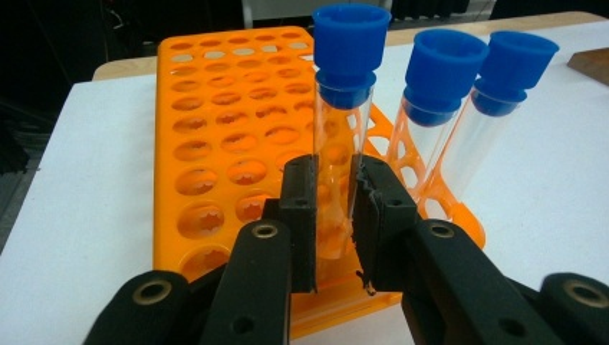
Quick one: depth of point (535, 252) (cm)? 17.0 centimetres
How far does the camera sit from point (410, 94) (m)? 0.078 metres
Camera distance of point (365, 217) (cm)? 8.1 centimetres
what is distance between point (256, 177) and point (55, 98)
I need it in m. 1.318 metres
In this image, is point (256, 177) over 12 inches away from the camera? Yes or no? no
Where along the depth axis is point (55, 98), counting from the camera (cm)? 110.1 centimetres
